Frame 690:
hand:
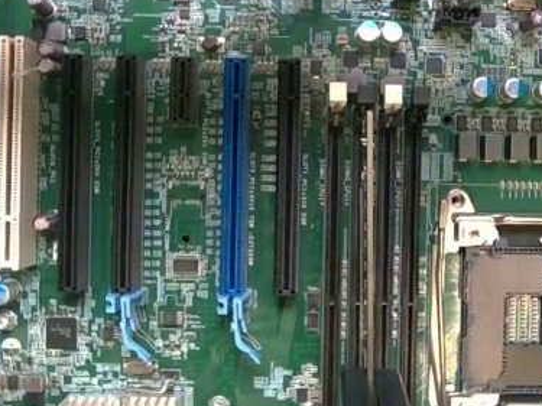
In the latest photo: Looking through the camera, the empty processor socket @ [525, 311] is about 225 mm away.
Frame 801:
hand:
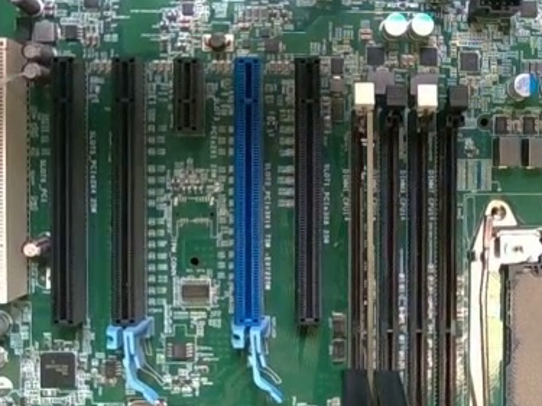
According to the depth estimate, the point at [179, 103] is 196 mm from the camera.
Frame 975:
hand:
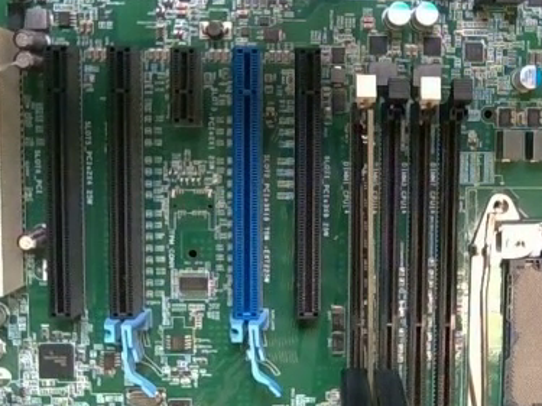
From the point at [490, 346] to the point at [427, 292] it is 31 mm.
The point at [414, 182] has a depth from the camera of 196 mm.
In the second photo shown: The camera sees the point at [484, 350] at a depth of 201 mm.
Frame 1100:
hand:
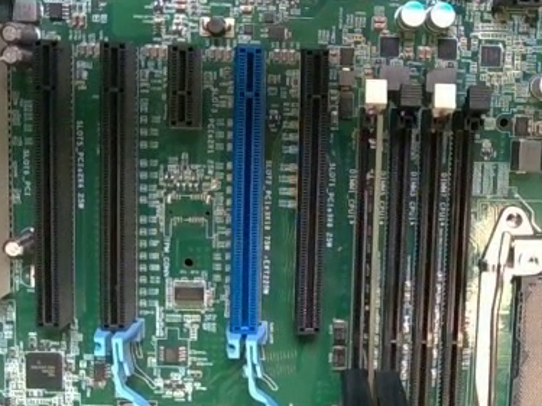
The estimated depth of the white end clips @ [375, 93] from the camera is 167 mm.
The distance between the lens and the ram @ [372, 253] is 188 mm.
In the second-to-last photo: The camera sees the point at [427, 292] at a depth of 200 mm.
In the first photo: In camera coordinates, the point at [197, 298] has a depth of 233 mm.
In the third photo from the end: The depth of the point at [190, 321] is 208 mm.
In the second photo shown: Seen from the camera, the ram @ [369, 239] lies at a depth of 194 mm.
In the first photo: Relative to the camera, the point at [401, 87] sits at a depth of 206 mm.
